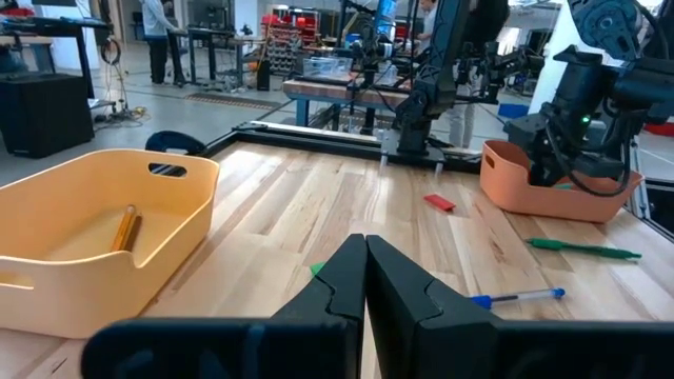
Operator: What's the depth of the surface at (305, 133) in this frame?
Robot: The camera is separated from the surface at (305, 133) by 76.1 centimetres.
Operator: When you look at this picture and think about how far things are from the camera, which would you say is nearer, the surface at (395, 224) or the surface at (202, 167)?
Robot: Of the surface at (395, 224) and the surface at (202, 167), nearest the camera position is the surface at (202, 167).
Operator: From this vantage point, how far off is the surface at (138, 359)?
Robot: Relative to the camera, the surface at (138, 359) sits at a depth of 3.5 centimetres.
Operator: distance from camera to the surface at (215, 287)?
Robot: The depth of the surface at (215, 287) is 30.6 centimetres.
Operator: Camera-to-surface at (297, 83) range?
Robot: From the lens, the surface at (297, 83) is about 169.2 centimetres away.
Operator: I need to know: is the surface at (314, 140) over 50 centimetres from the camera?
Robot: Yes
